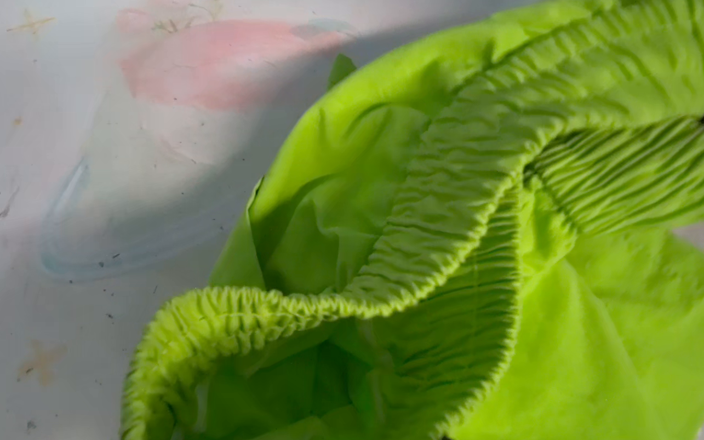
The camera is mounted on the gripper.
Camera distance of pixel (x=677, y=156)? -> About 170 mm.
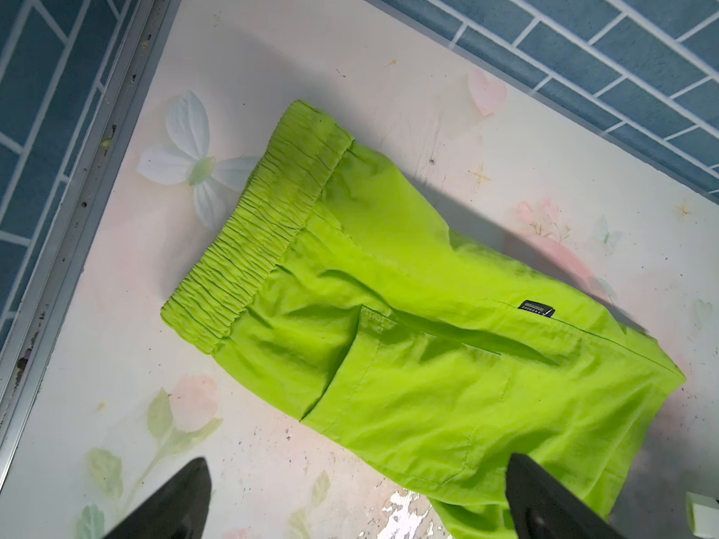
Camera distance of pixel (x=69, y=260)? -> About 256 mm.
